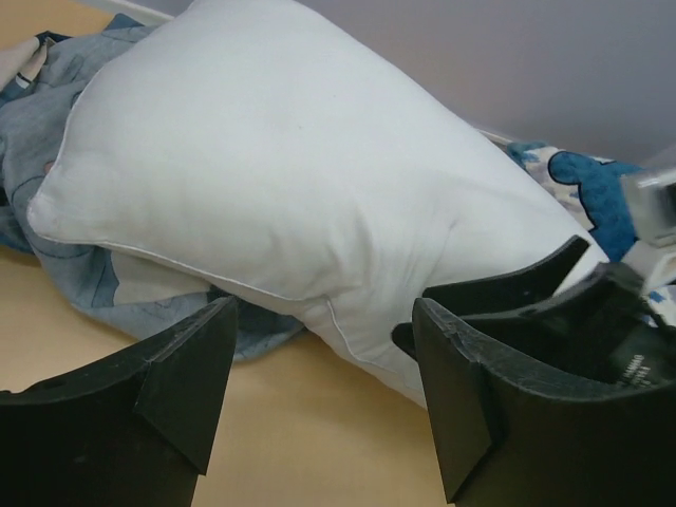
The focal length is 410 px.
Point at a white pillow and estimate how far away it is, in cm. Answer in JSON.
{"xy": [249, 152], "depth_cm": 28.4}
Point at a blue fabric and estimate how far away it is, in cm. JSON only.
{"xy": [82, 271], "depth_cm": 33.6}
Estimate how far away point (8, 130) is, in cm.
32.5
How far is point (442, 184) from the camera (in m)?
0.316
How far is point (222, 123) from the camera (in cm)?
28.7
